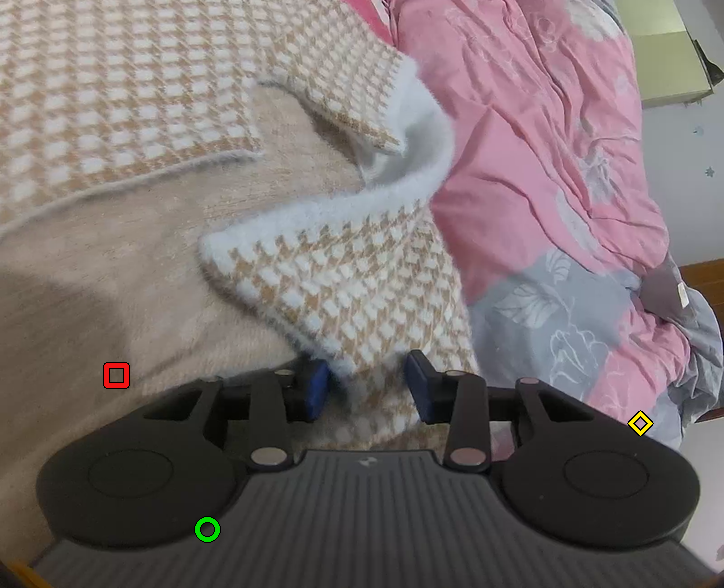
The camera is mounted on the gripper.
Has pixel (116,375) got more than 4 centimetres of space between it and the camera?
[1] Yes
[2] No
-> 1
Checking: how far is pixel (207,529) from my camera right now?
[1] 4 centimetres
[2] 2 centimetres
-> 1
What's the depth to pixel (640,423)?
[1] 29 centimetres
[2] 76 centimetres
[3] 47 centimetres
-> 1
